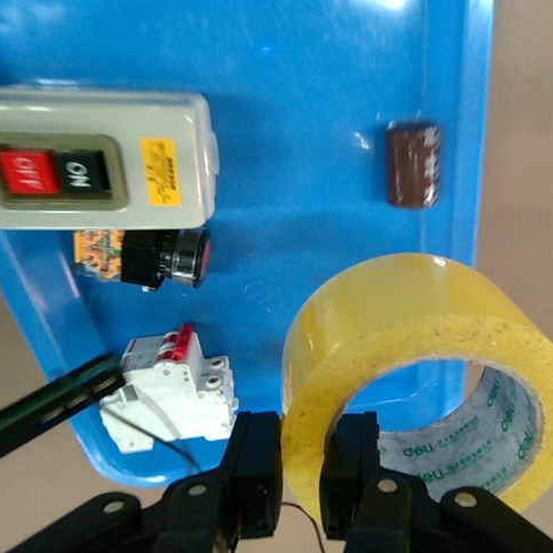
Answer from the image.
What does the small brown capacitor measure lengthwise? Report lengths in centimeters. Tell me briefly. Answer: Roughly 4.6 centimeters.
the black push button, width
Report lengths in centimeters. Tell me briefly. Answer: Roughly 2.0 centimeters.
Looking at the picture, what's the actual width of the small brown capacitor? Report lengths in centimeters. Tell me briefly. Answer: Roughly 2.7 centimeters.
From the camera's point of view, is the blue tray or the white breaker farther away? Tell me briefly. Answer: I think the white breaker.
